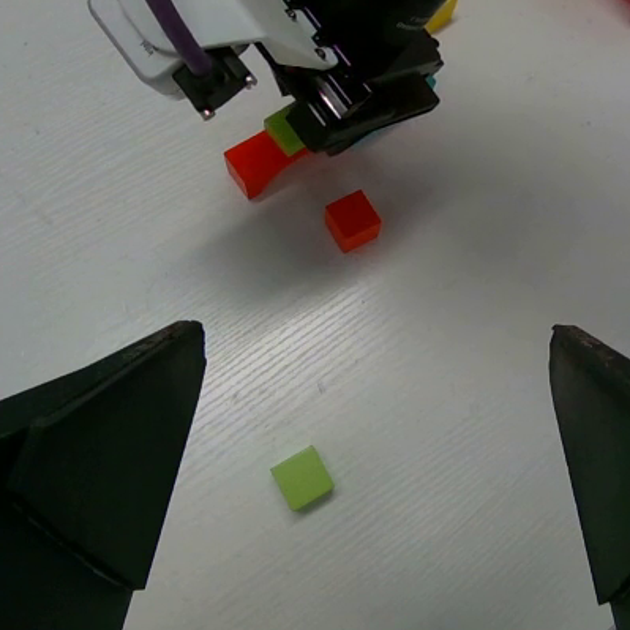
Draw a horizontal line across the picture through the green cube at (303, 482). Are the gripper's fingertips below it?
no

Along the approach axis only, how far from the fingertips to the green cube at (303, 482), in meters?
about 0.039 meters

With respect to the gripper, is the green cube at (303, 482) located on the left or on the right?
left

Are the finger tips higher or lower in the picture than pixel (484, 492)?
higher

